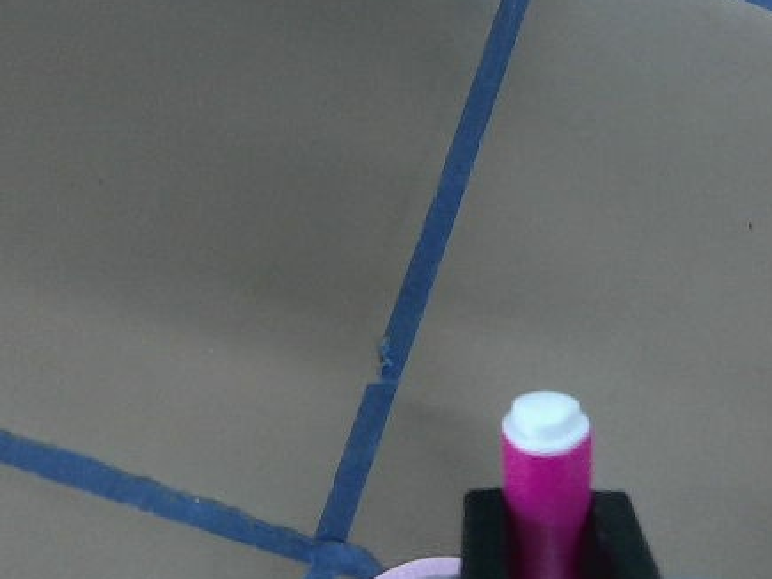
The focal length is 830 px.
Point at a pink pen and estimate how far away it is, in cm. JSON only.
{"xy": [547, 434], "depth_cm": 14.2}
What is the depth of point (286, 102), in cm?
29.3
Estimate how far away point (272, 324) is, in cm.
27.7
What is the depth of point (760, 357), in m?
0.297
